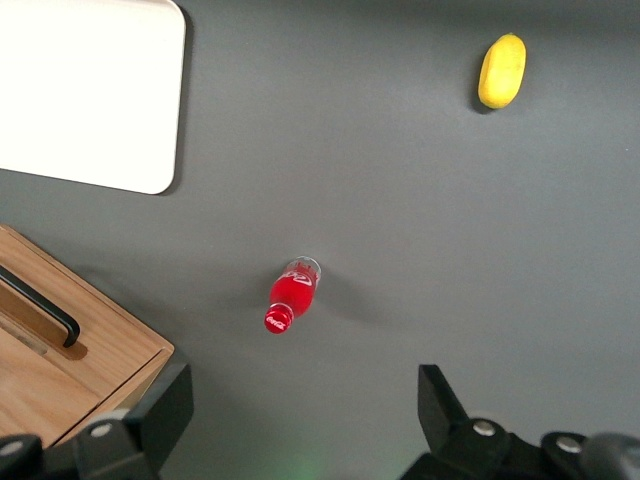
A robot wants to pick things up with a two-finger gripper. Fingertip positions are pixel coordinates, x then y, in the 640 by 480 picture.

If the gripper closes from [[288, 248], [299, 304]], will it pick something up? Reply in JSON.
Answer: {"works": false, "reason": "finger_hits_object"}

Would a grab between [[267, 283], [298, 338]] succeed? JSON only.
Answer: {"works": true}

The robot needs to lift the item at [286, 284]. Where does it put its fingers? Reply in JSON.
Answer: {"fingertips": [[262, 296], [305, 320]]}

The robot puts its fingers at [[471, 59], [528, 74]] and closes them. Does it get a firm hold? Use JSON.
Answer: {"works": true}

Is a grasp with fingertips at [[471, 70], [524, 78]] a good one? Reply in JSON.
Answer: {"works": true}

